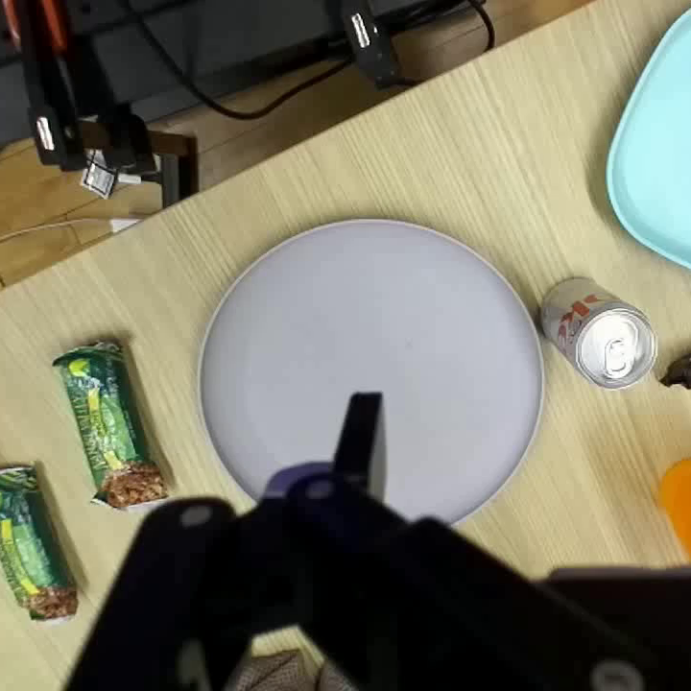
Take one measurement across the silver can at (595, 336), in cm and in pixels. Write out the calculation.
Real span ≈ 5.4 cm
Edge pixels: (574, 369), (620, 298)
Apparent span = sqrt((620 - 574)^2 + (369 - 298)^2) = 85 px
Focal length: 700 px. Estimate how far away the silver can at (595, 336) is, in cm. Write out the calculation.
Distance from the camera = focal length * real span / apparent span = 700 * 5.4 / 85 = 44.5 cm
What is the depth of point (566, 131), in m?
0.515
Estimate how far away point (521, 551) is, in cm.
60.6
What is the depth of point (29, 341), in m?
0.524
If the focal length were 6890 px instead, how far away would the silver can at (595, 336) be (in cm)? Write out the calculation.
Distance from the camera = focal length * real span / apparent span = 6890 * 5.4 / 85 = 437.7 cm
